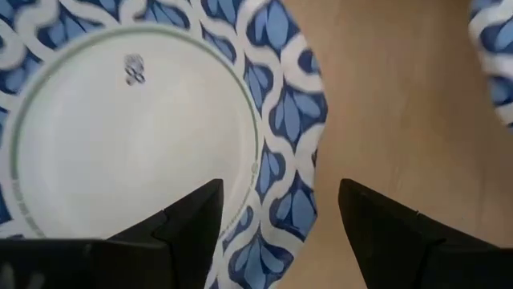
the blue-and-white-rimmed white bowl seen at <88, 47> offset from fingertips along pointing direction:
0.05 metres
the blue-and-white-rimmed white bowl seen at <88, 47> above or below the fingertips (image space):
above
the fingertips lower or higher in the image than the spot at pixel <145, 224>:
higher
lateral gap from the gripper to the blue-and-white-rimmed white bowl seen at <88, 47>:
left 0.10 metres
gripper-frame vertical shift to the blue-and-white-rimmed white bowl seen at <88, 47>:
up 0.06 metres
